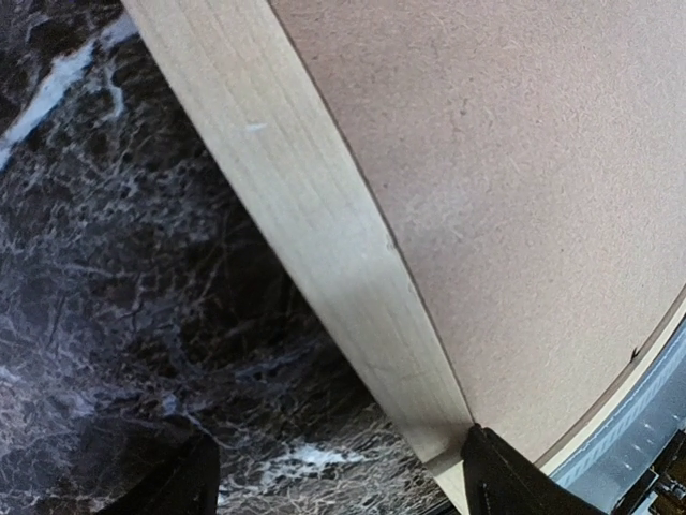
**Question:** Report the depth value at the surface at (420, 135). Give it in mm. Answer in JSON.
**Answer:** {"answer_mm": 81}

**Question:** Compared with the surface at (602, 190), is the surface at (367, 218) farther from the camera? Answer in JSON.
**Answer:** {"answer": false}

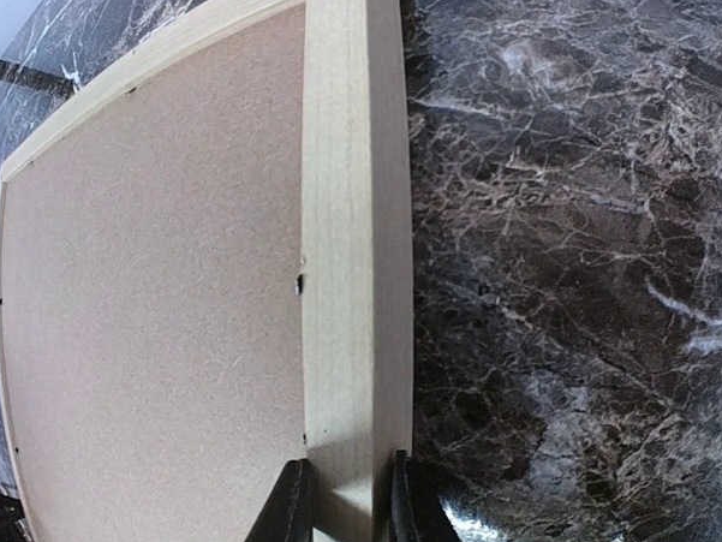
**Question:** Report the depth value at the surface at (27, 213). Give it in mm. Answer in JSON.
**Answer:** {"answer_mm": 217}

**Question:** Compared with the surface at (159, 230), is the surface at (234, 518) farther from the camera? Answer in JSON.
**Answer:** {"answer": false}

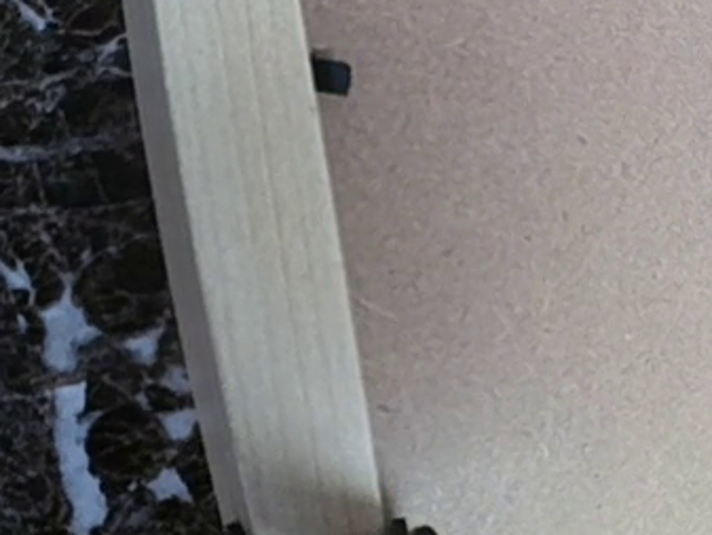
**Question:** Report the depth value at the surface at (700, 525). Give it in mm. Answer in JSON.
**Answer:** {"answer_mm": 137}

